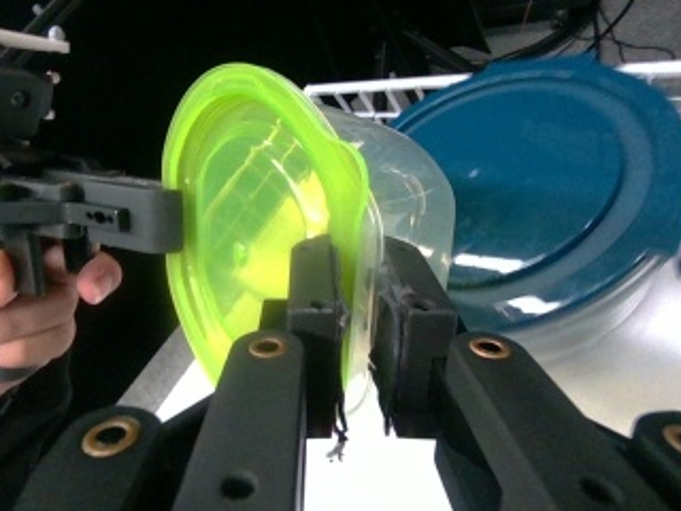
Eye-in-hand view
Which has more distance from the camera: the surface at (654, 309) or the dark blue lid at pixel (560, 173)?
The surface at (654, 309)
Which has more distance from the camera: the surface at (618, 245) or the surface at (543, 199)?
The surface at (543, 199)
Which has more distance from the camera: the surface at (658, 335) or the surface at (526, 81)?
The surface at (658, 335)
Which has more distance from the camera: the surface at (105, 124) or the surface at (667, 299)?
The surface at (105, 124)
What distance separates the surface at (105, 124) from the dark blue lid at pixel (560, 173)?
108.0 centimeters
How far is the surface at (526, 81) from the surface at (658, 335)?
25.4 centimeters
